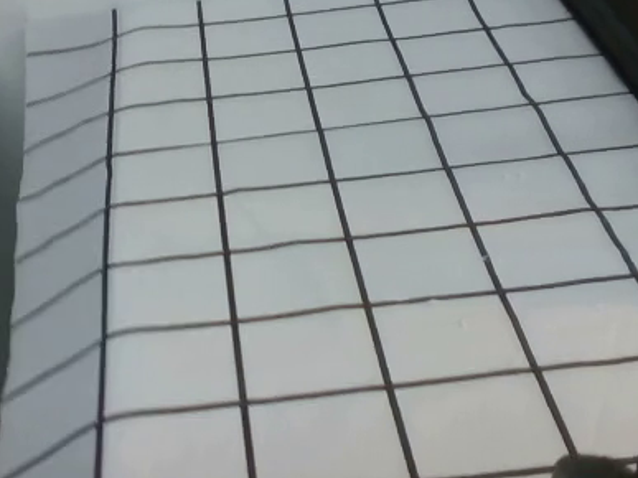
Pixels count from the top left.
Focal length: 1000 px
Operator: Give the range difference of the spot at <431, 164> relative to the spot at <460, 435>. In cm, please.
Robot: Looks like 12.4 centimetres.
